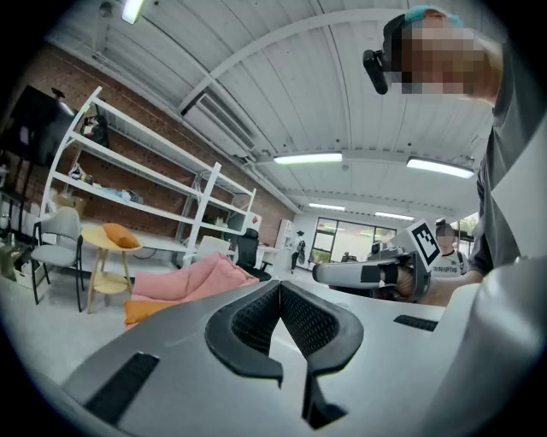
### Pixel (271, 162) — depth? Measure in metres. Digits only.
2.767

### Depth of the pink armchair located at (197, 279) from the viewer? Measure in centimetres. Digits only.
89.3

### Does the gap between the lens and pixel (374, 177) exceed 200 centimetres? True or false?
true

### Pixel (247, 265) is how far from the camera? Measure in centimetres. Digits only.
213.4

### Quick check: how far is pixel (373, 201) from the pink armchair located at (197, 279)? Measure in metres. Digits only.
4.298

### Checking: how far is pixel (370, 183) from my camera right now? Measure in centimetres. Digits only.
272.7

